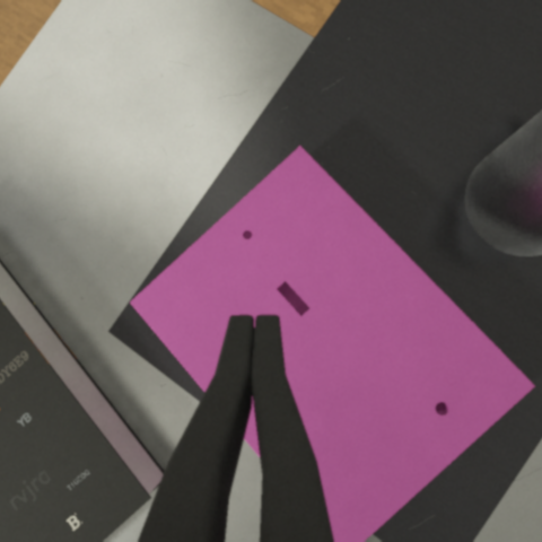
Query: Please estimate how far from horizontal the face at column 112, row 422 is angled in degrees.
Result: Approximately 90°.
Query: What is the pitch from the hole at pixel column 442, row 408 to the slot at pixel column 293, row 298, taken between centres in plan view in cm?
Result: Approximately 10 centimeters.
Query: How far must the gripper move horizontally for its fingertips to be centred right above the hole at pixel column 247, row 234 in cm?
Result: Approximately 5 centimeters.
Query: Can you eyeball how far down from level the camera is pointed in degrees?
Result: Approximately 82°.
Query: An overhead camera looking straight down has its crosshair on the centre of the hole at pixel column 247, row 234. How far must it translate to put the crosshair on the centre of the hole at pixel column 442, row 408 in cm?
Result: Approximately 14 centimeters.
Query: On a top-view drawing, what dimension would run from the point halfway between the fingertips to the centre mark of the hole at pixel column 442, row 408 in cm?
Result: Approximately 10 centimeters.
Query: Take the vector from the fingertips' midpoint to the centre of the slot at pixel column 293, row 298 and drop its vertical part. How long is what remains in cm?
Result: Approximately 2 centimeters.
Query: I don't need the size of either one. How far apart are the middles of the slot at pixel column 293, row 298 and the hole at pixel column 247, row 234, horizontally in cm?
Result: Approximately 5 centimeters.
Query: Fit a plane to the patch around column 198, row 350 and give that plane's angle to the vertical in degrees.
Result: Approximately 90°.
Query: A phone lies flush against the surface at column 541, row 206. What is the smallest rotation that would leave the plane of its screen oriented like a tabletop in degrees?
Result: Approximately 90°.
